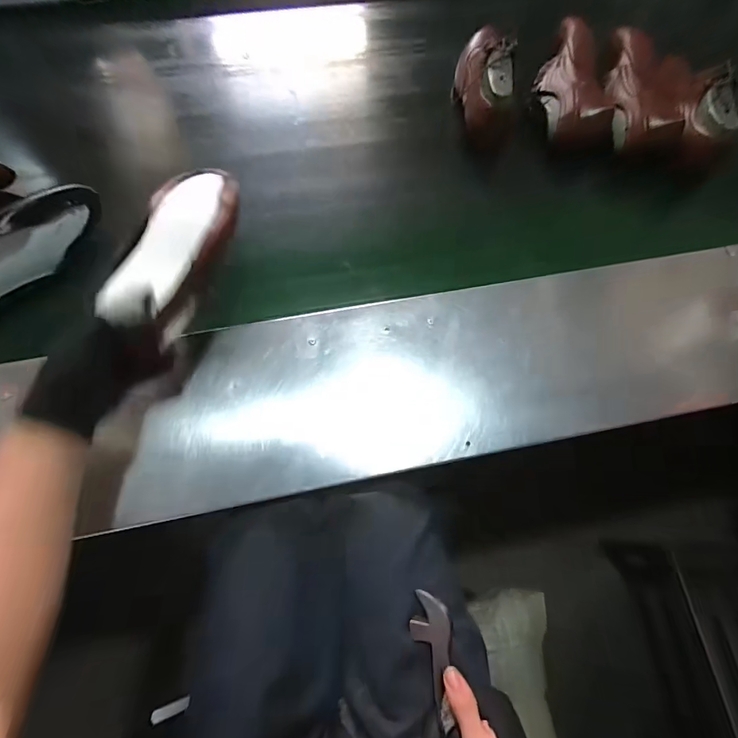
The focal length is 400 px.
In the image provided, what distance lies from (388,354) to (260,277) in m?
0.23

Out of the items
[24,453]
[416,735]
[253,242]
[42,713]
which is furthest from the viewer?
[42,713]

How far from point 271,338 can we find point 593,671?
1.22m

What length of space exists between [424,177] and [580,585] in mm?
1132

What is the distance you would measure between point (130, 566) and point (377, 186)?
102.8 centimetres

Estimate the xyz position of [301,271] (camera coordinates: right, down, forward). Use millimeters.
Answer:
(-102, -147, 604)

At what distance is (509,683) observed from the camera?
54.9cm

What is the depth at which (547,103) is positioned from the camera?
0.68 metres

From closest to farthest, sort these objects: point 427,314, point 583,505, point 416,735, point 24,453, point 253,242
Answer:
1. point 24,453
2. point 416,735
3. point 427,314
4. point 253,242
5. point 583,505

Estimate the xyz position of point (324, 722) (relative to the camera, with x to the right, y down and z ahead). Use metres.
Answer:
(-0.047, 0.377, 0.428)

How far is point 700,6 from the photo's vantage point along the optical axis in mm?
1203

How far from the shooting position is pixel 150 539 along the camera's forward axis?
3.284ft

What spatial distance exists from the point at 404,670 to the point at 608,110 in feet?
2.69

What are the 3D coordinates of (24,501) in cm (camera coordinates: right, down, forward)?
(-26.5, 10.2, 30.8)

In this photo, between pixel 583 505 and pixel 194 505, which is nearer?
pixel 194 505

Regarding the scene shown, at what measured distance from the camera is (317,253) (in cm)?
61.3

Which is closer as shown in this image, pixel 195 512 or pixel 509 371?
pixel 195 512

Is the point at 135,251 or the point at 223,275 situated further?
the point at 223,275

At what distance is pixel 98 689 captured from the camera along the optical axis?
2.935ft

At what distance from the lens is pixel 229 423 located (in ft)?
1.53

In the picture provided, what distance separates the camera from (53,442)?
0.33m

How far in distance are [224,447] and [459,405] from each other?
283 mm

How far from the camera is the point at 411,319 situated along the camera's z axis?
53.1 cm
